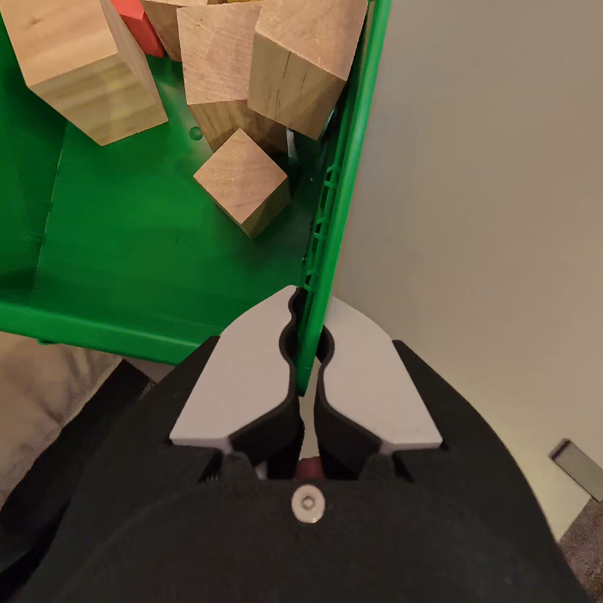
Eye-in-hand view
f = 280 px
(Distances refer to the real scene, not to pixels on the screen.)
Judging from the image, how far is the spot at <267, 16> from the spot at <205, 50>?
52 millimetres.
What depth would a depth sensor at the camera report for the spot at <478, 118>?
201 millimetres.
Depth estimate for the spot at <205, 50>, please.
147 millimetres.
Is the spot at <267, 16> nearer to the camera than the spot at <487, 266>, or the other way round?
The spot at <267, 16>.
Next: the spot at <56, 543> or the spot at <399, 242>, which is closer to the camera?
The spot at <56, 543>.
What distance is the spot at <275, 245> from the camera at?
192 millimetres.
